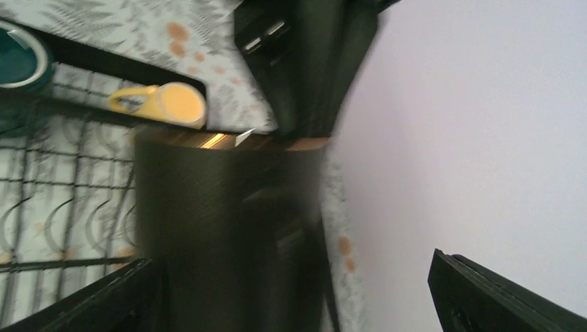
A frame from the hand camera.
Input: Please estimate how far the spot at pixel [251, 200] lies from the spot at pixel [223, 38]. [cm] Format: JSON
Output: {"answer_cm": 59.9}
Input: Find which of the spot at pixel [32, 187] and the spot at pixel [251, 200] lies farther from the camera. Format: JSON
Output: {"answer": "spot at pixel [32, 187]"}
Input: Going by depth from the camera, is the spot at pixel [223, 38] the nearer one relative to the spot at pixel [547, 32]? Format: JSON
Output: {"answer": false}
